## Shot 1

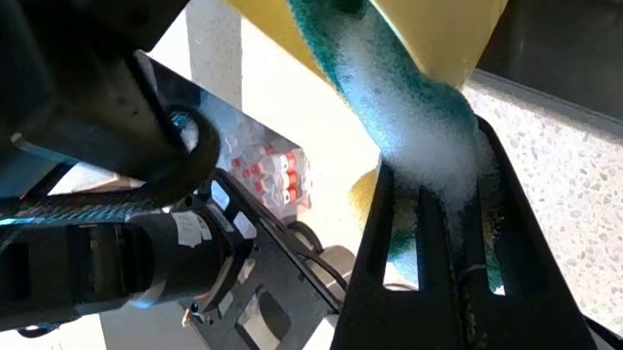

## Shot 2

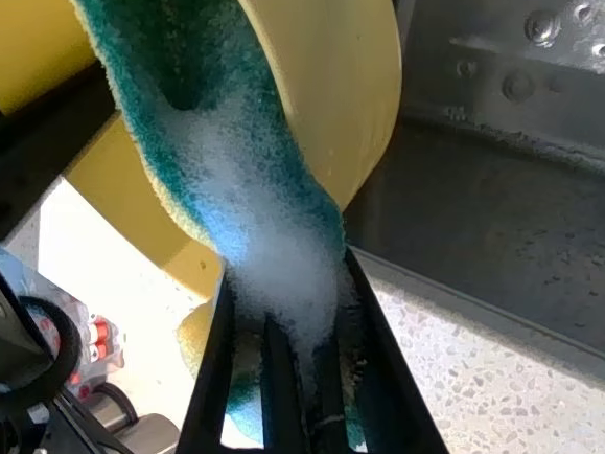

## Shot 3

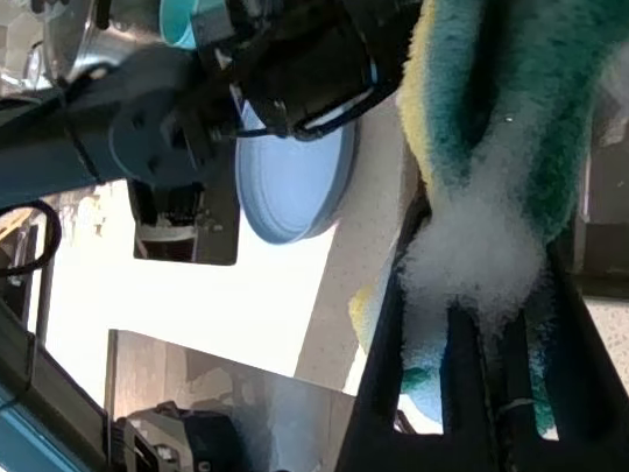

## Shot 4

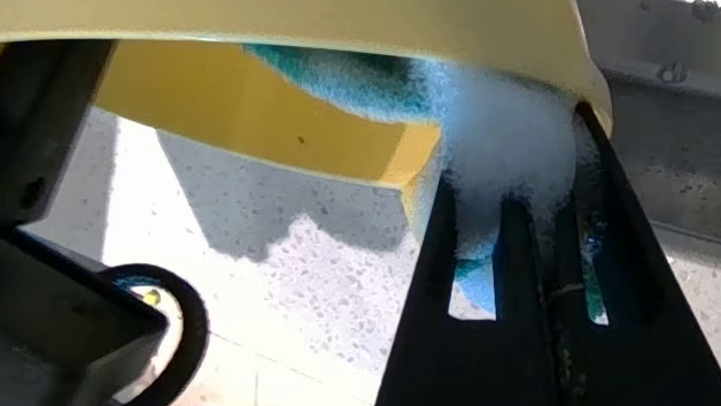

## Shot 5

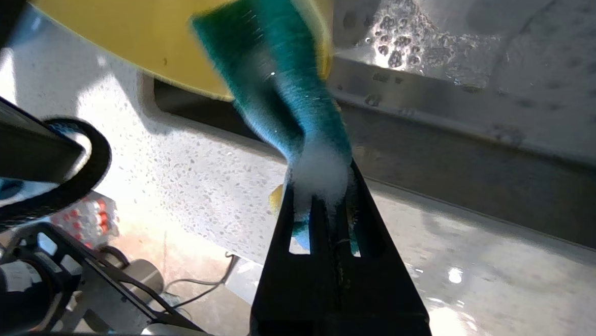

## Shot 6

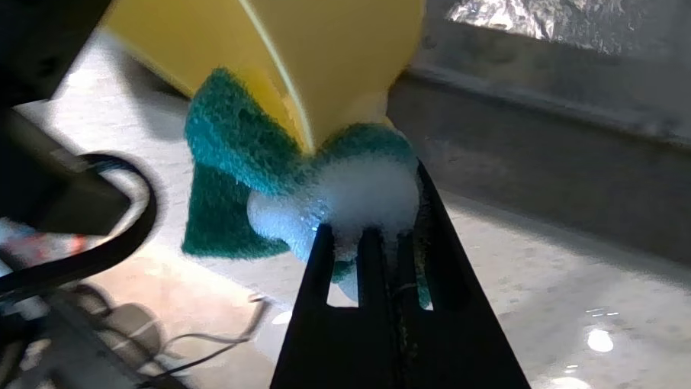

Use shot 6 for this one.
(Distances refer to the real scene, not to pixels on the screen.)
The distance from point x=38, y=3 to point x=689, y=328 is 261mm.
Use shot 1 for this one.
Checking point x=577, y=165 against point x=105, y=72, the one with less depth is point x=105, y=72.
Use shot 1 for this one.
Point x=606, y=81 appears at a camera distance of 274mm.
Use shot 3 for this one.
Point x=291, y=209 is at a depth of 747mm.
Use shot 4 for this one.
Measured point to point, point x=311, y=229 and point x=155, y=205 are 98mm apart.
